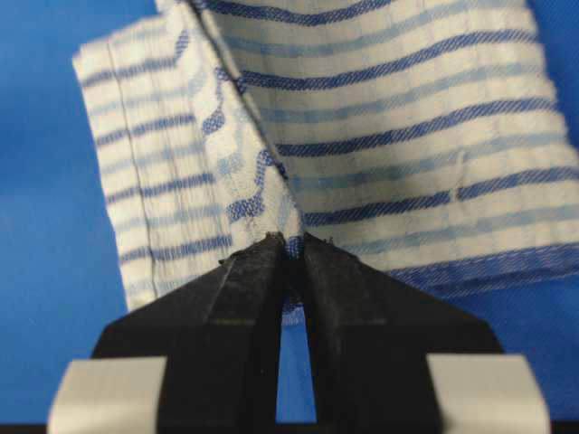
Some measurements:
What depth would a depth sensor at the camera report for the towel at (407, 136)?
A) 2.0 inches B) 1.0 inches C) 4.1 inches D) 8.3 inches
D) 8.3 inches

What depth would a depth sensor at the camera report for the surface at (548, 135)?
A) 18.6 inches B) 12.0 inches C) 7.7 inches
C) 7.7 inches

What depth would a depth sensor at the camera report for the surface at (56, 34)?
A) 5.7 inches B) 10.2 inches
B) 10.2 inches

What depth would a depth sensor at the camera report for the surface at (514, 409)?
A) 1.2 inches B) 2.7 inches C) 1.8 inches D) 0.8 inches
B) 2.7 inches

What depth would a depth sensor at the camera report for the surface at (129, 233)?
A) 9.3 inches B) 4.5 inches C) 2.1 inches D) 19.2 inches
A) 9.3 inches

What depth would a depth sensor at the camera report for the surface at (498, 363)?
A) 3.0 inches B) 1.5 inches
A) 3.0 inches

